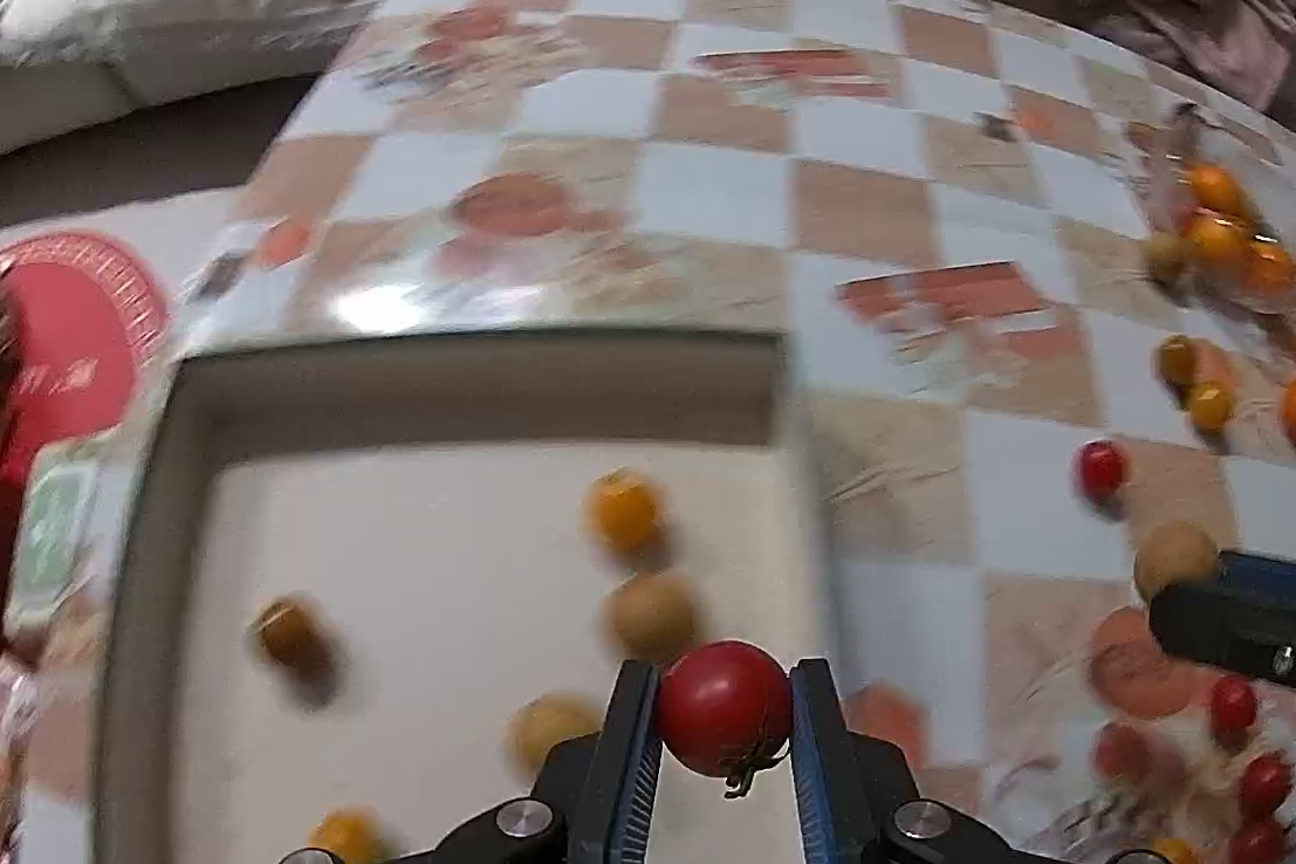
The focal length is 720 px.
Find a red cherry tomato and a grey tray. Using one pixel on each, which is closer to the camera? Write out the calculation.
Red cherry tomato: at (725, 710), depth ≈ 10.8 cm
Grey tray: at (485, 370), depth ≈ 21.6 cm
Compare the depths: 10.8 < 21.6
Answer: red cherry tomato
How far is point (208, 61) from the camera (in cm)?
79.4
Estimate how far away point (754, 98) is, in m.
0.320
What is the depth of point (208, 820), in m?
0.158
